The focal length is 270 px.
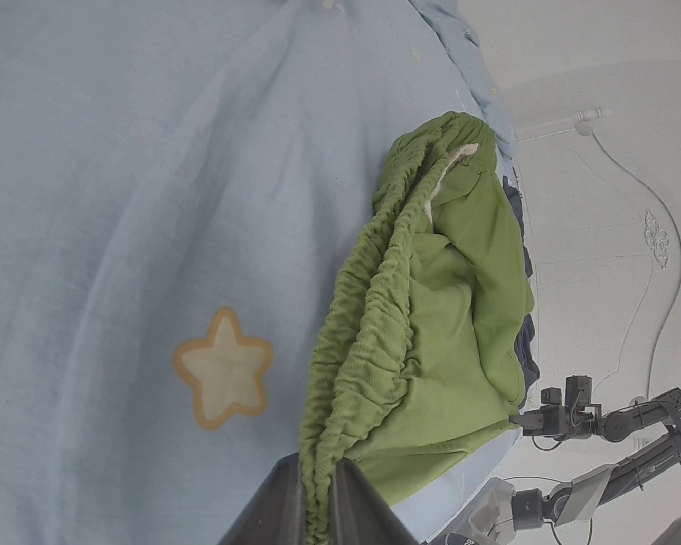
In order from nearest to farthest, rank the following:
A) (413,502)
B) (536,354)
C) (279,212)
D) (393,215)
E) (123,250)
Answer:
(123,250), (279,212), (393,215), (413,502), (536,354)

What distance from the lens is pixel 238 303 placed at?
0.088m

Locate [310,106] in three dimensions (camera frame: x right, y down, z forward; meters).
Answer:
(-0.014, -0.089, 0.134)

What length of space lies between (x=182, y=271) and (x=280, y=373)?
0.168 ft

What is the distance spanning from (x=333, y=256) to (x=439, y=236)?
0.286 feet

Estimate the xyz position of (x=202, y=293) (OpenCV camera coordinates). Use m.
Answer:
(-0.044, 0.006, 0.078)

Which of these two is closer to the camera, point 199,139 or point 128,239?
point 128,239

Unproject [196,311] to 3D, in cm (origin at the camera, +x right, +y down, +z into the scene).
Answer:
(-4.5, 1.1, 7.6)

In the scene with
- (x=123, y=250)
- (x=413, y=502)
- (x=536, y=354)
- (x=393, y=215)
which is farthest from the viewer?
(x=536, y=354)

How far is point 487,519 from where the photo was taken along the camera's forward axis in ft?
0.975

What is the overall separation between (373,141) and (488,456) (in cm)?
48.7

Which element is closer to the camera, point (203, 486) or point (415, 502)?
point (203, 486)

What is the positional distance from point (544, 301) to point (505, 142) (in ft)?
1.875

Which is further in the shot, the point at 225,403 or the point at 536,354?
the point at 536,354

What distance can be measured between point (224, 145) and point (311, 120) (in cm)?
5.8

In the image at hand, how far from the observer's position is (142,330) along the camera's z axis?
6.1 centimetres

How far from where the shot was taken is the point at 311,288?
0.115m

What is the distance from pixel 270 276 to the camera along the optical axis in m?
0.100

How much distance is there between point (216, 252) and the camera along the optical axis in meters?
0.085

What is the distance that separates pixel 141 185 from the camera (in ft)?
0.222

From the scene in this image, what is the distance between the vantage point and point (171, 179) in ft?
0.247

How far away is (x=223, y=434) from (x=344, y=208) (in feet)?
0.387

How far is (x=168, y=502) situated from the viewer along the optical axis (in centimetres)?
5.2
